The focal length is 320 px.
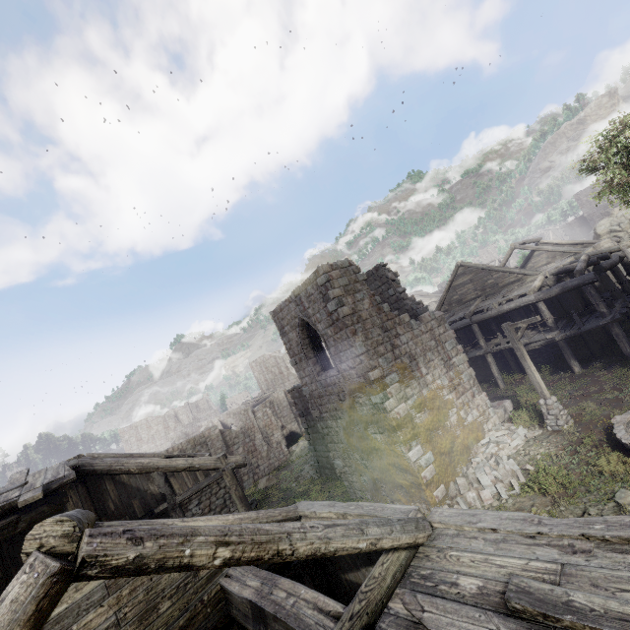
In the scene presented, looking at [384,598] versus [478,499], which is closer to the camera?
[384,598]

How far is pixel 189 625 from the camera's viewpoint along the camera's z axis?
21.6ft

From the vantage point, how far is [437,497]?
12.1m

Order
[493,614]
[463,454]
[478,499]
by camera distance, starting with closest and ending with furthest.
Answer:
[493,614] < [478,499] < [463,454]

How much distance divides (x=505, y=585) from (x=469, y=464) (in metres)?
10.3

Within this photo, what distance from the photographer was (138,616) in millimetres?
6316

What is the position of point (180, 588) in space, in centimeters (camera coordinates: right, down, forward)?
(-293, 596, 687)

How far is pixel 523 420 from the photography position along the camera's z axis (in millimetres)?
15117

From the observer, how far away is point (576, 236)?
68.7m

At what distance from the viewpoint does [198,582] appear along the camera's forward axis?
279 inches

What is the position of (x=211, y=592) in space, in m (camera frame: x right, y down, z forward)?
(-2.31, 6.16, 7.00)

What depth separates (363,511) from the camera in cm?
696

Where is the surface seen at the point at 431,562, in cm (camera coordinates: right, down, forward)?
(180, 382, 486)

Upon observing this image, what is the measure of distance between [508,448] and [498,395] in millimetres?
7656

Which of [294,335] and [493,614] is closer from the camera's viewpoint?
[493,614]

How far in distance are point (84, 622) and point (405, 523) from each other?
6.29 meters

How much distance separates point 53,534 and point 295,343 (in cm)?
1375

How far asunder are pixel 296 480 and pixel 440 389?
49.3 ft

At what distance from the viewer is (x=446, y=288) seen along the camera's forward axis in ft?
82.3

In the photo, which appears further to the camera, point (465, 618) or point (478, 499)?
point (478, 499)

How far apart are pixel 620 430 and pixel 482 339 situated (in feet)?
36.8

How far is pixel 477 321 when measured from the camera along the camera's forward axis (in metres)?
21.4

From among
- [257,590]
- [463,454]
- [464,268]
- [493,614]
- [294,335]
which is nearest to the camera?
[493,614]
